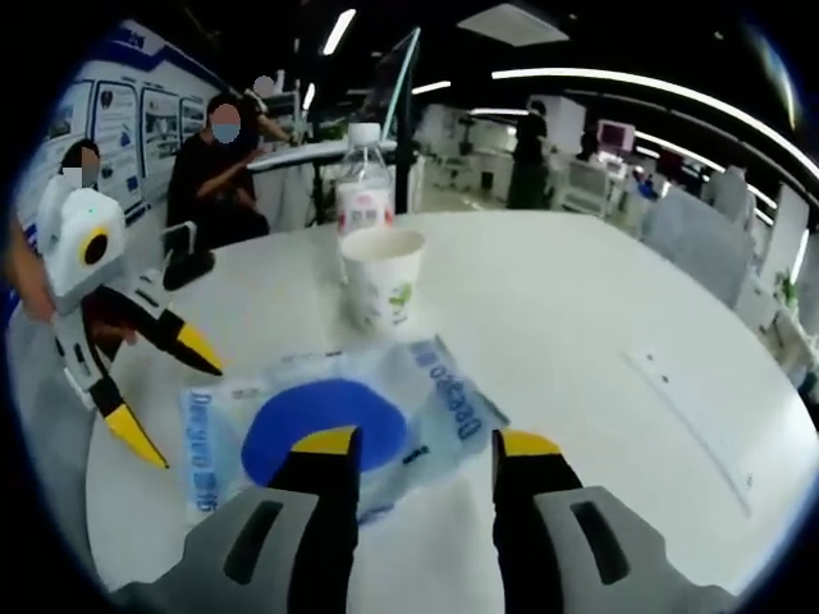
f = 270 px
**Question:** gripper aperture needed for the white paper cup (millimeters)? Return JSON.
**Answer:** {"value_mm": 53}

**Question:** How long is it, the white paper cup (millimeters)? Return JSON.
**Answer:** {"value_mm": 93}

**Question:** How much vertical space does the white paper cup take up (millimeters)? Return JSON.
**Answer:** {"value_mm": 80}

